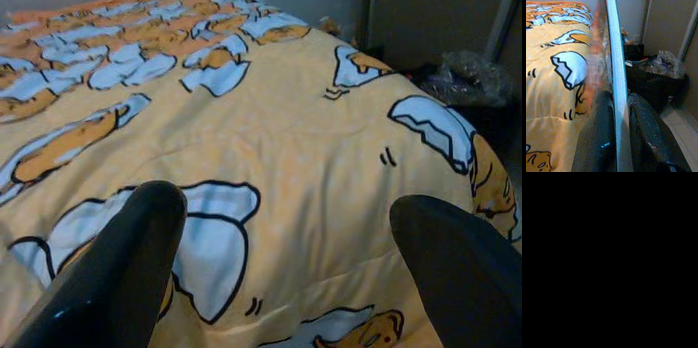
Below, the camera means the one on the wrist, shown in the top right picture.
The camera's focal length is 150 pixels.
Input: Find the distance between the surface at (577, 40) and the camera. Tell me briefly.
Output: The surface at (577, 40) appears at a camera distance of 46.0 cm.
Input: Find the distance between the dark bin @ (654, 76) and the camera. Tell me briefly.
Output: The dark bin @ (654, 76) appears at a camera distance of 91.7 cm.
Input: Find the distance between the book @ (613, 68) and the camera. Tell me briefly.
Output: The book @ (613, 68) appears at a camera distance of 10.0 cm.
